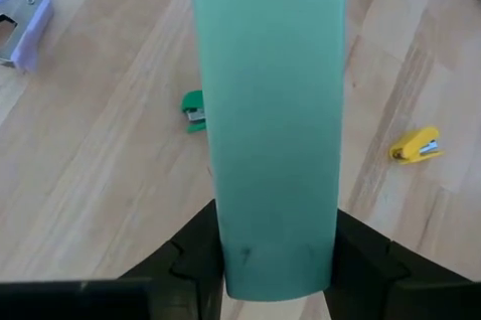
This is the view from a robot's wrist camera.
To place the purple staple remover at the stapler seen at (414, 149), which direction across the image would it travel, left or right?
right
Which way does the stapler have to go in the picture to reach the purple staple remover? Up or down?
up
Is the stapler too wide to fit in a gripper that opens to 40 mm? (Y/N)
N
